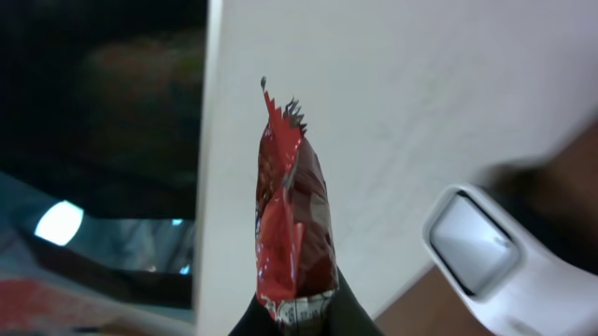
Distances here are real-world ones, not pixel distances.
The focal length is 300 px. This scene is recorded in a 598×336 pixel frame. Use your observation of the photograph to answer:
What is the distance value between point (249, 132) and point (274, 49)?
99mm

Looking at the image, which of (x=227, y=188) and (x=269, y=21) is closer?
(x=269, y=21)

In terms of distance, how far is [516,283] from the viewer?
22.3cm

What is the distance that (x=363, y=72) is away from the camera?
28.0 centimetres

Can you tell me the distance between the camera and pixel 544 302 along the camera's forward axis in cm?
21.8

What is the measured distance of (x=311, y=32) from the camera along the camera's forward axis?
266 mm

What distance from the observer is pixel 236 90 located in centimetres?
31.3

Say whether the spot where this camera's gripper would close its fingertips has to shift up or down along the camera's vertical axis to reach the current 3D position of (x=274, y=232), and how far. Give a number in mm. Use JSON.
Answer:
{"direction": "up", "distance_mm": 19}

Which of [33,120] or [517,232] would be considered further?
[33,120]

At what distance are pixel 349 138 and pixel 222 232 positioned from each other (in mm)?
261

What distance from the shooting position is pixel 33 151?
1.946 ft

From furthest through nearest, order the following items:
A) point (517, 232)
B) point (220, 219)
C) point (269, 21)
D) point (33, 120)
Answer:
point (33, 120) → point (220, 219) → point (269, 21) → point (517, 232)

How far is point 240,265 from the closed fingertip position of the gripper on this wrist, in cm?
45.5

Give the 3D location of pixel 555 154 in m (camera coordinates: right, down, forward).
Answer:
(0.254, -0.012, 0.294)

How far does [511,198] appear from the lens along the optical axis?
1.079ft

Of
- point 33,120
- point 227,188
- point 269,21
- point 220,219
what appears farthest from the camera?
point 33,120

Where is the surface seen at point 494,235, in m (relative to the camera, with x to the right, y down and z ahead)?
(0.162, 0.056, 0.245)

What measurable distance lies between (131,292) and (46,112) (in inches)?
21.60

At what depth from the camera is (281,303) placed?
63 mm

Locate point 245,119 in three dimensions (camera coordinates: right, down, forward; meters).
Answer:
(-0.056, -0.051, 0.333)

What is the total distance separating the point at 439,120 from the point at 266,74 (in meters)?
0.176

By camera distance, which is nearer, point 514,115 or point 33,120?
point 514,115

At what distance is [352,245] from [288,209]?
0.385 meters

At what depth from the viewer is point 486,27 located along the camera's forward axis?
24.2 cm

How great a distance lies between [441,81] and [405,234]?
0.213m

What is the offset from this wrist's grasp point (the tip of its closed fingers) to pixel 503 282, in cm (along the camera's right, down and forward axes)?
(16.0, 5.5, 13.7)

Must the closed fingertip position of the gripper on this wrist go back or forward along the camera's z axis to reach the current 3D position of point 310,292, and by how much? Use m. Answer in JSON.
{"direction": "back", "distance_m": 0.030}
